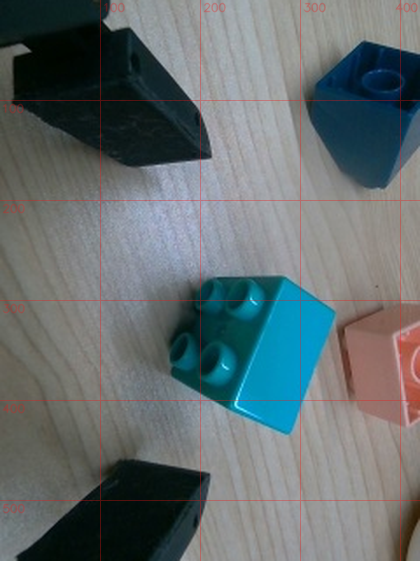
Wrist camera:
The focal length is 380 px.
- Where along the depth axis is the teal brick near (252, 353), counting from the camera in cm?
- The distance from the camera to the teal brick near (252, 353) is 8.3 centimeters.
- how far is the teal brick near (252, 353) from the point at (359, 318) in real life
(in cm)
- Between the point at (359, 318) and the teal brick near (252, 353), the distance is 7.8 centimeters.
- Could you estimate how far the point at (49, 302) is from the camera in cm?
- Looking through the camera, the point at (49, 302) is about 9.3 centimeters away.
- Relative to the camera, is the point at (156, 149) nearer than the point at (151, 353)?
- Yes
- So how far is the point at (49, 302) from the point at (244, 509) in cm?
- Going straight from the point at (49, 302) to the point at (244, 509) covers 8.8 centimeters.
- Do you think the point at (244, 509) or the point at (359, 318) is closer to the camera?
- Out of the point at (244, 509) and the point at (359, 318), closest to the camera is the point at (244, 509).
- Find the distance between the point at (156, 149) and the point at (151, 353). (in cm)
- The straight-line distance between the point at (156, 149) and the point at (151, 353) is 5.4 centimeters.
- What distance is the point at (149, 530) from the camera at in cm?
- The depth of the point at (149, 530) is 6.8 centimeters.
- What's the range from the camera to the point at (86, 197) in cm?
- The distance between the lens and the point at (86, 197) is 9.7 centimeters.
